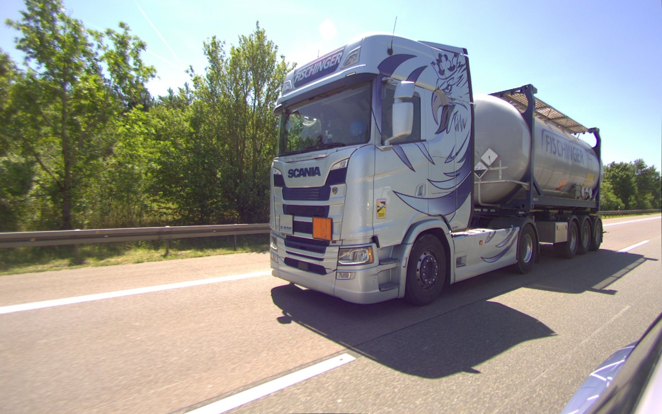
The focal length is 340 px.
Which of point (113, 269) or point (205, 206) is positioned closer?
point (113, 269)

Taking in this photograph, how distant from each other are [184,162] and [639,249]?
52.7ft

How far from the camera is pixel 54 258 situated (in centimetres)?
836

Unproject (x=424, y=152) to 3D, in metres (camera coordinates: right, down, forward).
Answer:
(1.39, -0.69, 4.86)

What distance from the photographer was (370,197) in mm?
4569

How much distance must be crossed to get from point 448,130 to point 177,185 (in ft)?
41.6

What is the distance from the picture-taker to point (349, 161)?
4.92m

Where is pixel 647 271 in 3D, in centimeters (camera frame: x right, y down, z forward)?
(689, 142, 737)

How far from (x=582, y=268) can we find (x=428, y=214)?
5.20 m

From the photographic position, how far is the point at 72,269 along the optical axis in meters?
6.96

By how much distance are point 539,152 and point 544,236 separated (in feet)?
8.11

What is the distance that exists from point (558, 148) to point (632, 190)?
6929 cm

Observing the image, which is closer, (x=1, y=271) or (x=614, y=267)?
(x=1, y=271)

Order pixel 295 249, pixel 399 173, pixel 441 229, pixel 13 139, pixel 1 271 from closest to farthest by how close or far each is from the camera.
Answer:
1. pixel 399 173
2. pixel 441 229
3. pixel 295 249
4. pixel 1 271
5. pixel 13 139

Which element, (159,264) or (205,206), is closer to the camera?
(159,264)

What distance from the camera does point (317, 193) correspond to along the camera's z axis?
555 cm

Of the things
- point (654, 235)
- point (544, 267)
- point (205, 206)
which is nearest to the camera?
point (544, 267)

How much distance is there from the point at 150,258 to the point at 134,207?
613 cm

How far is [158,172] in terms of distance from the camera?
12.8 m

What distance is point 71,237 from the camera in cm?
774

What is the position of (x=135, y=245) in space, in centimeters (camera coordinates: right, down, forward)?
(-604, 129, 1081)

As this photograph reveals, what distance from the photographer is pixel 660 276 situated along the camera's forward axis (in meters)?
6.99

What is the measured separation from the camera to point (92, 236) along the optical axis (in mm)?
7999
